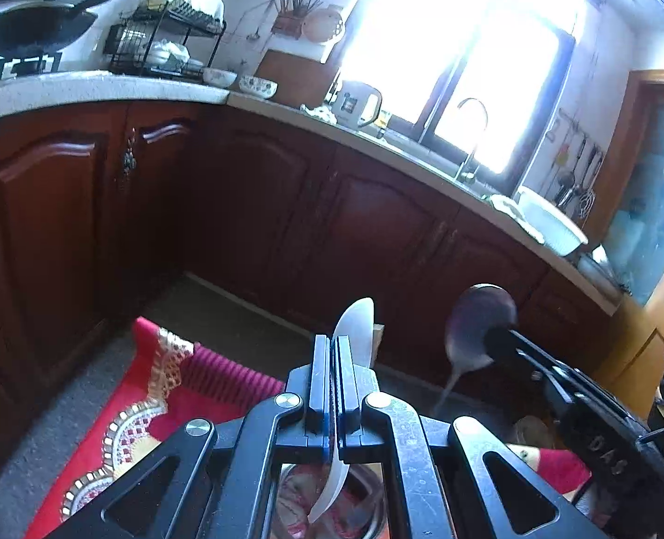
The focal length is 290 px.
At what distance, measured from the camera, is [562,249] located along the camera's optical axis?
2.742 feet

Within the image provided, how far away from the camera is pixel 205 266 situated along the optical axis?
105.0 cm

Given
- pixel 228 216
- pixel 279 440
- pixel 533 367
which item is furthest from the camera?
pixel 228 216

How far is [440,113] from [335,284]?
998 millimetres

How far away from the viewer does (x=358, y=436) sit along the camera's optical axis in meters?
0.067

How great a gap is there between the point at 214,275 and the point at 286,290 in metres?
0.305

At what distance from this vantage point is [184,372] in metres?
0.268

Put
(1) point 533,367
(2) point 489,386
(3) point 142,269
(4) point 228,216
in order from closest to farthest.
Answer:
(1) point 533,367, (3) point 142,269, (4) point 228,216, (2) point 489,386

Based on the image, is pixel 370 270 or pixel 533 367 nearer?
pixel 533 367

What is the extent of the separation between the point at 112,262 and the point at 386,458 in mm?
821

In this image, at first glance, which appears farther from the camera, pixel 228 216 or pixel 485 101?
pixel 485 101

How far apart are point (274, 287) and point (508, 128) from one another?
1.389 metres

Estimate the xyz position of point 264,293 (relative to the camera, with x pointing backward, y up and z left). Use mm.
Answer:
(-1048, -89, 251)

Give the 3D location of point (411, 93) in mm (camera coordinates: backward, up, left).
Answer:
(-1216, 893, -401)

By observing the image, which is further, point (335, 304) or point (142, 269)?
point (335, 304)

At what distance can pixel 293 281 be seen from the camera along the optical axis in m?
1.002

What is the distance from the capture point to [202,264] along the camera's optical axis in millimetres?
1045

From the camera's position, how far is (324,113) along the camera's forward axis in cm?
90.8

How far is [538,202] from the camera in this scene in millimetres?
844

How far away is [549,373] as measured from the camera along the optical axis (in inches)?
3.83

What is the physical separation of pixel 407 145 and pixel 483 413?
1299 mm

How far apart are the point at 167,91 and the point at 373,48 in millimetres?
1141

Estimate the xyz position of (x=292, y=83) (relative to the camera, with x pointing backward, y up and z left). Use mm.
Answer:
(-1163, 897, 186)
